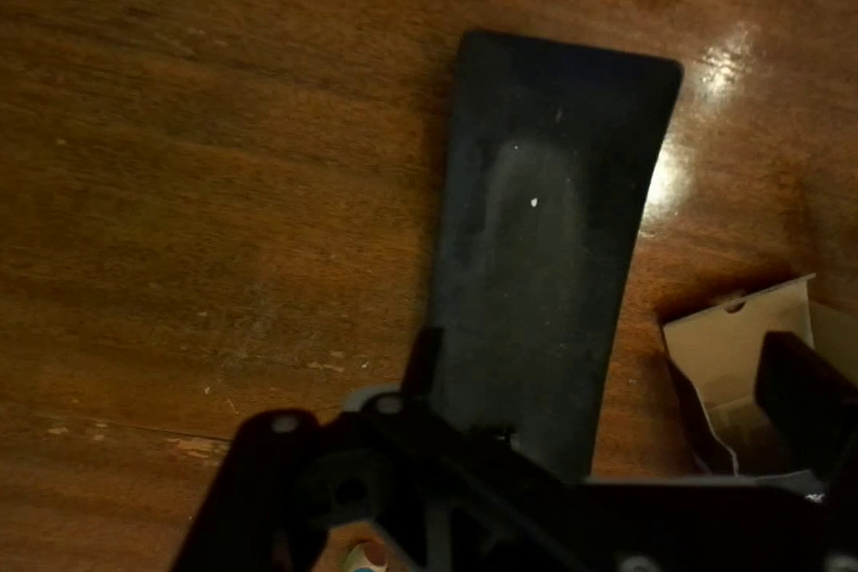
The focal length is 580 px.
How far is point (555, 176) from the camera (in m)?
0.289
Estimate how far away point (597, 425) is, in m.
0.336
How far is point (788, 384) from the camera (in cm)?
14.3
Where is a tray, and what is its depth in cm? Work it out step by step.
Position in the image: (534, 262)
Opposite edges: (440, 229), (627, 272)
Span in the image = sqrt((627 - 440)**2 + (272 - 229)**2) = 192 px
Physical span ~ 10.0 cm
Depth = focal length * physical span / span in the image = 580 * 10.0 / 192 = 30.2 cm
